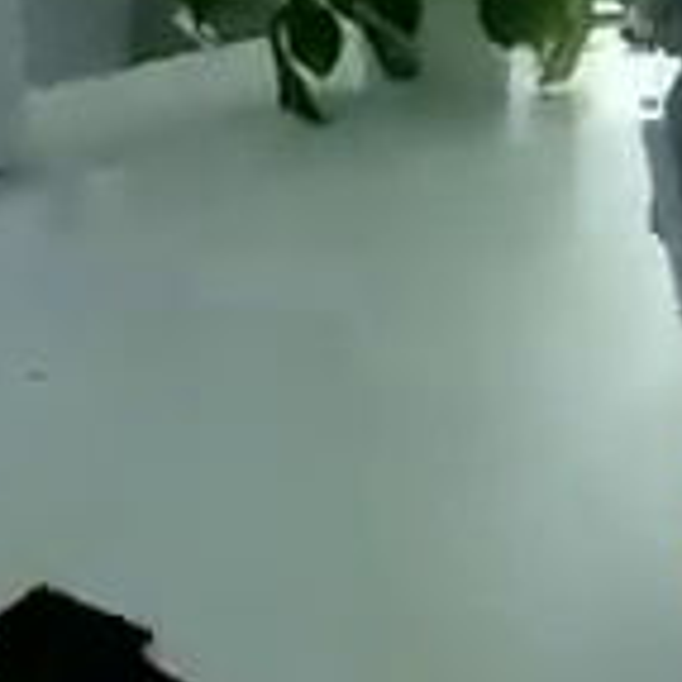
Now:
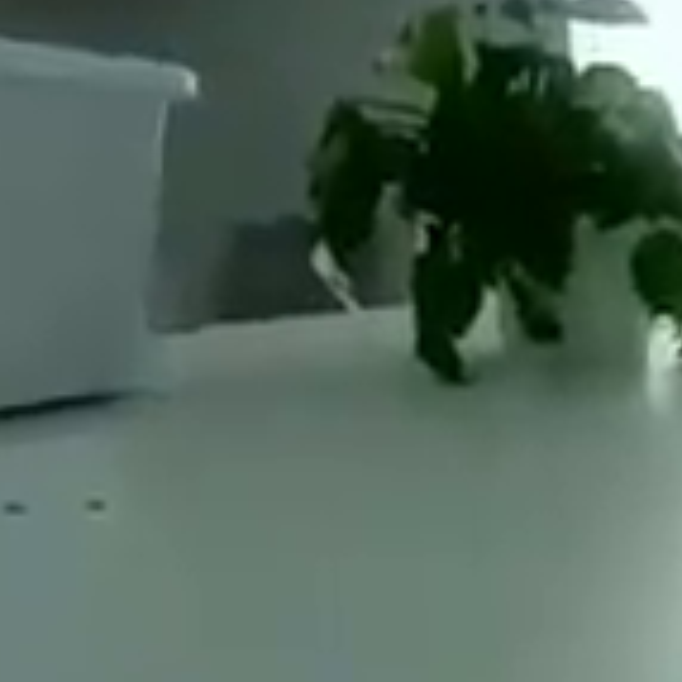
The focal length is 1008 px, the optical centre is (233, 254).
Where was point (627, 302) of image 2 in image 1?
[479, 40]
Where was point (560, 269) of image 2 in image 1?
[412, 12]
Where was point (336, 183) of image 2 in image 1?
out of view
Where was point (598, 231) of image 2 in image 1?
out of view
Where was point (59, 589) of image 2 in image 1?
out of view
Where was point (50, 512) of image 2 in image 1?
out of view
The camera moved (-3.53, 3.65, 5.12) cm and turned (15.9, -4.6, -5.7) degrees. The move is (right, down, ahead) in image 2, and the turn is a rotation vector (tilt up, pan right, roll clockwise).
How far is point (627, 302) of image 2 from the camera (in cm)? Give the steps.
Match in image 1: (479, 40)
Lens distortion: too large to triangulate
Depth ≈ 76.9 cm
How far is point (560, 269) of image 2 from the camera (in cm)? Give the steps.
Match in image 1: (412, 12)
Lens distortion: too large to triangulate
Depth ≈ 79.1 cm
